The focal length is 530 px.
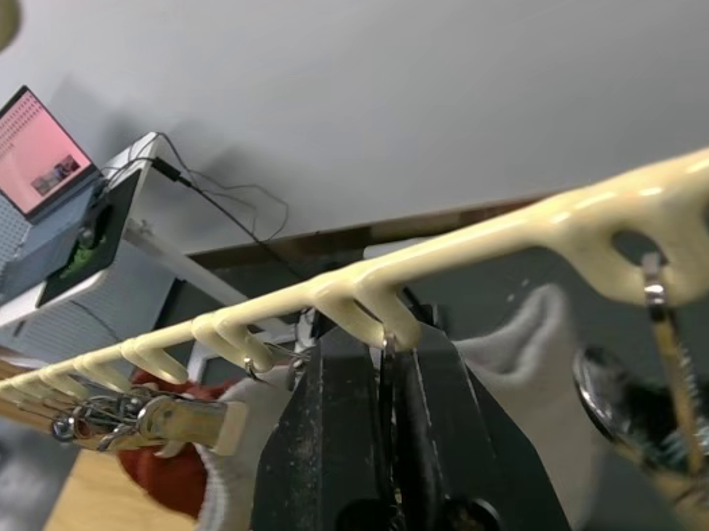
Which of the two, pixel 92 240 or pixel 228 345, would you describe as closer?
pixel 228 345

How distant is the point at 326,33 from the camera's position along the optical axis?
0.86 m

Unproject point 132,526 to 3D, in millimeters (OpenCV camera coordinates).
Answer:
(-206, 243, 473)

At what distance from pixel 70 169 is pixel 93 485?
0.81 m

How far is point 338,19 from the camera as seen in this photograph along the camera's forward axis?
83.3 cm

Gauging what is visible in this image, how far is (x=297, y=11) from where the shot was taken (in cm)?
83.3

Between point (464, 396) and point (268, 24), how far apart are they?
2.983 ft

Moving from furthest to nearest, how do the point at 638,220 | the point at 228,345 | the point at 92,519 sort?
the point at 92,519, the point at 228,345, the point at 638,220

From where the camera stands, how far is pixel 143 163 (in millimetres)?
1020

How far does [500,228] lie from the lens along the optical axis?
0.07 m

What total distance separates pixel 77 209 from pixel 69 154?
0.12m

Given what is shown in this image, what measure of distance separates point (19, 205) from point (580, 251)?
1.44 meters

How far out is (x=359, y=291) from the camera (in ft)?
0.27

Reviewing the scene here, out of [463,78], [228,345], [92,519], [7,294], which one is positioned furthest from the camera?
[7,294]

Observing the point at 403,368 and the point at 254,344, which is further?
the point at 254,344

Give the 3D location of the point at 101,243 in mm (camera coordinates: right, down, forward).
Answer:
(-469, -41, 958)

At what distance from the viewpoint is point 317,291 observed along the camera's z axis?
0.294ft

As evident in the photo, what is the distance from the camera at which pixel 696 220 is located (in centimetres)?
6.6

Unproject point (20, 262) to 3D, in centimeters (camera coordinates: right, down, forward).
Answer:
(-77.2, -0.8, 118.2)

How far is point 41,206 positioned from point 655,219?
139.7 cm

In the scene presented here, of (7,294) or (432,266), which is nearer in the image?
(432,266)

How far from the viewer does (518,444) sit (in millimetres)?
67
